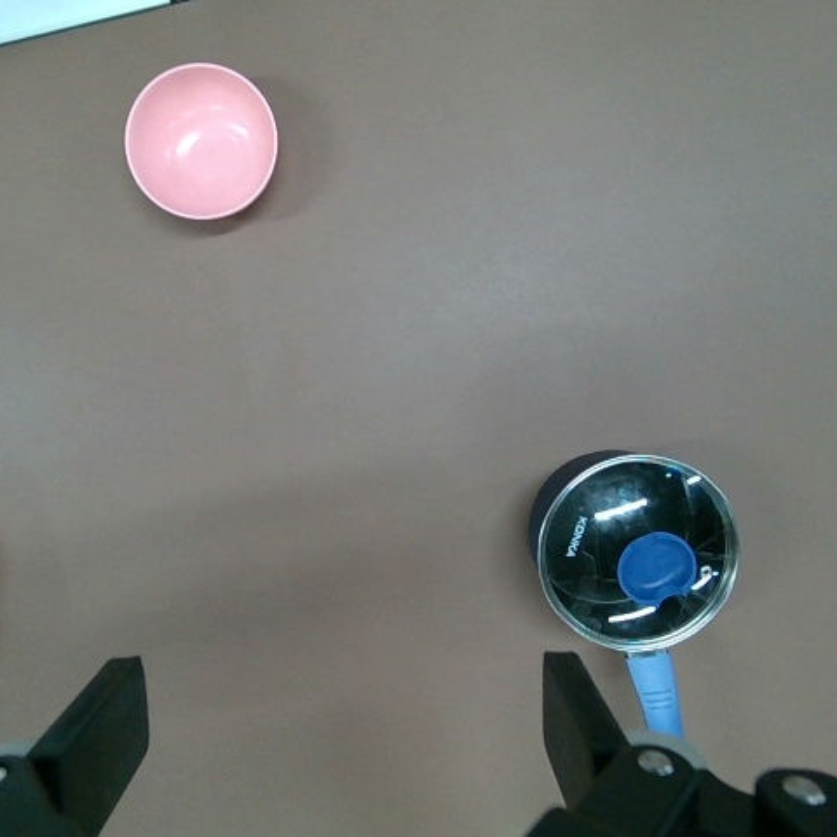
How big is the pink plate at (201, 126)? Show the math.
Real size ≈ 13.6 cm
Edge pixels: (201, 63), (201, 218)
Size in pixels = 218 − 63 = 155 px
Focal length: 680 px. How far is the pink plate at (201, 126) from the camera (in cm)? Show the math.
Depth = focal length × real size ÷ size in pixels = 680 × 13.6 ÷ 155 = 59.7 cm
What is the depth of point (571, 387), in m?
0.65
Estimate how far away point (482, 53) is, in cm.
62.3
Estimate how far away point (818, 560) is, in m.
0.65
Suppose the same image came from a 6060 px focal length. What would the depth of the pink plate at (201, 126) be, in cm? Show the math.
Depth = focal length × real size ÷ size in pixels = 6060 × 13.6 ÷ 155 = 531.7 cm
